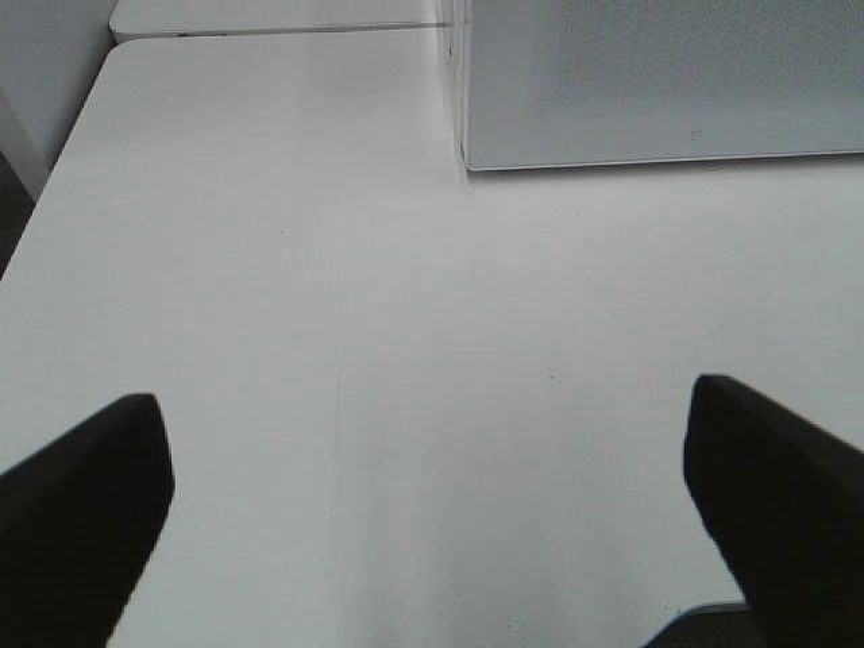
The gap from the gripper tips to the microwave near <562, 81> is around 40 centimeters.
